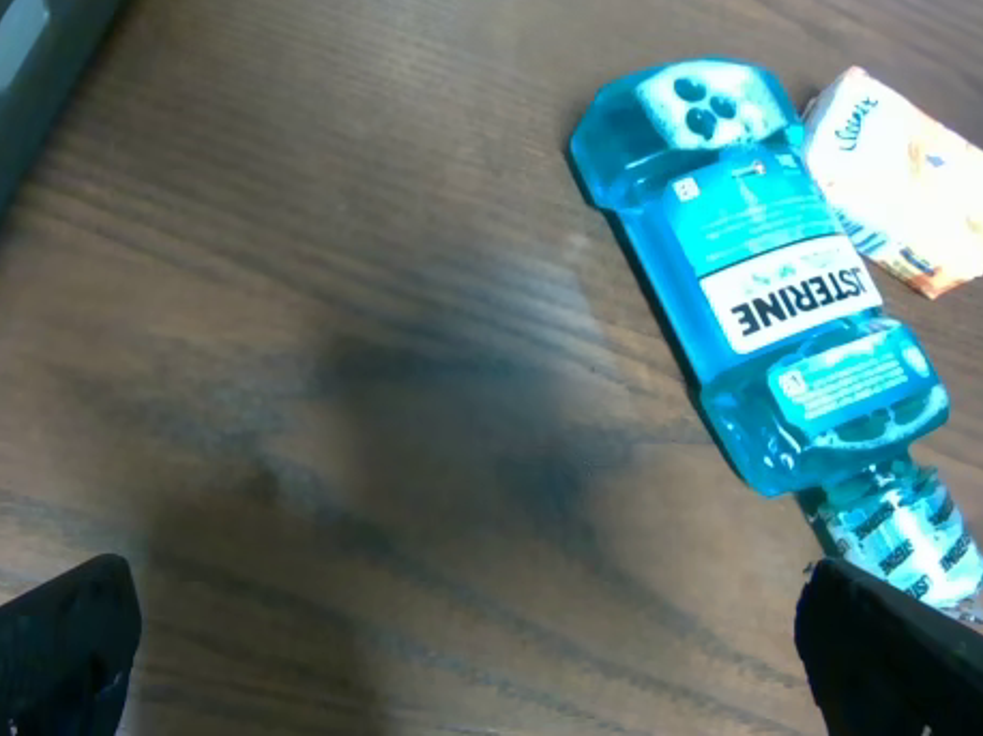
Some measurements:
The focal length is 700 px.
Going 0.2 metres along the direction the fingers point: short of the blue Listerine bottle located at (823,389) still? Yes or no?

No.

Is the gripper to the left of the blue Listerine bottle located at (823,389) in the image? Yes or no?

Yes.

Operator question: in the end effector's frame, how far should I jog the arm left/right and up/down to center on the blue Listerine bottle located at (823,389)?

Right: 0.099 metres; down: 0.020 metres.

